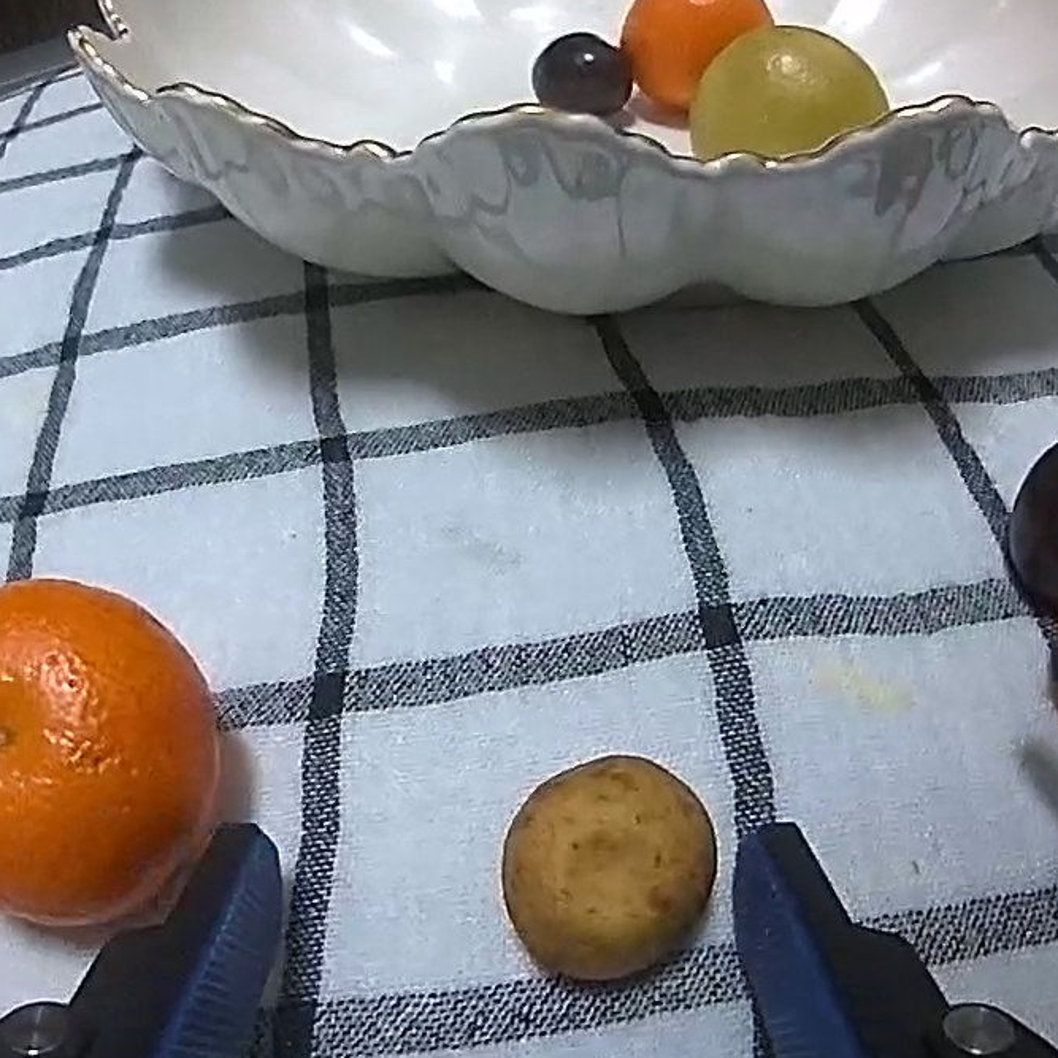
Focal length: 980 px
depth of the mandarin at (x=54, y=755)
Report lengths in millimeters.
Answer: approx. 106 mm
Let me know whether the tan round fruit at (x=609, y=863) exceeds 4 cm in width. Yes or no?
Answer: no
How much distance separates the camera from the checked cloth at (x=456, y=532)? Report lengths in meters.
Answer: approx. 0.17 m
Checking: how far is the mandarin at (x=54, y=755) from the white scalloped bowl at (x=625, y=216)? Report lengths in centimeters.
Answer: approx. 11 cm
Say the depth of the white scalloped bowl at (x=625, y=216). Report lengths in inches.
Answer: approx. 5 in
